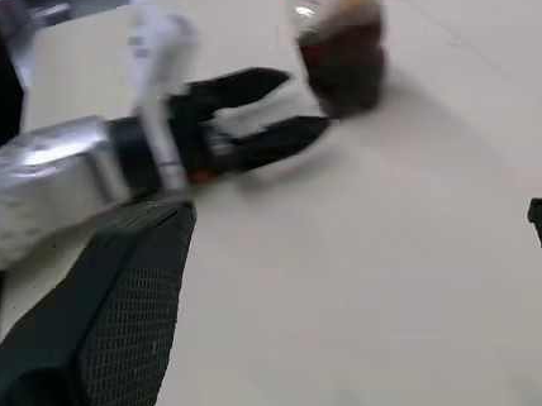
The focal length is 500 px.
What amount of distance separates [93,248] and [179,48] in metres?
0.23

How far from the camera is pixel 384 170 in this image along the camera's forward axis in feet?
1.11

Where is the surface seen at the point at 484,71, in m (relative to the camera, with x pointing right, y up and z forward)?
(0.176, 0.108, 0.390)

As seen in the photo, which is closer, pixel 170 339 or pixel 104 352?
pixel 104 352

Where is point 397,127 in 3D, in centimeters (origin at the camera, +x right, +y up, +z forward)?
(9.5, 5.7, 36.6)

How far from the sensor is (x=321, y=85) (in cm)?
36.7

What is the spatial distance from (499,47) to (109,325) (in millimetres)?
432

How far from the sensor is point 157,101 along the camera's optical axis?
0.30 meters

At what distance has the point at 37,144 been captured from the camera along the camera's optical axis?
0.32 m

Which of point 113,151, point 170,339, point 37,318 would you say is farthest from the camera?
point 113,151

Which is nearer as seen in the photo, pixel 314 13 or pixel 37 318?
pixel 37 318

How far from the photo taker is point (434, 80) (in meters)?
0.40

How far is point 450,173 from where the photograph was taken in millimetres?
323

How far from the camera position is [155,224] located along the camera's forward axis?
84 mm

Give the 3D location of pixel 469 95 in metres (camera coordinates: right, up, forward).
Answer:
(0.155, 0.084, 0.373)

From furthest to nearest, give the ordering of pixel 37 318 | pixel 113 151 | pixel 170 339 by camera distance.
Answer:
1. pixel 113 151
2. pixel 170 339
3. pixel 37 318

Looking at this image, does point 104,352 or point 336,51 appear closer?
point 104,352

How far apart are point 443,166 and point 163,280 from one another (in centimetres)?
28.0

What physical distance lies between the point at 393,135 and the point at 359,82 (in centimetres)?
4.7

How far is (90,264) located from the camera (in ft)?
0.24

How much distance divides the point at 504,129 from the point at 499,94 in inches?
1.69

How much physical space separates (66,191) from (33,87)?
0.30 meters

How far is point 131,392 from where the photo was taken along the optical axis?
7.3cm
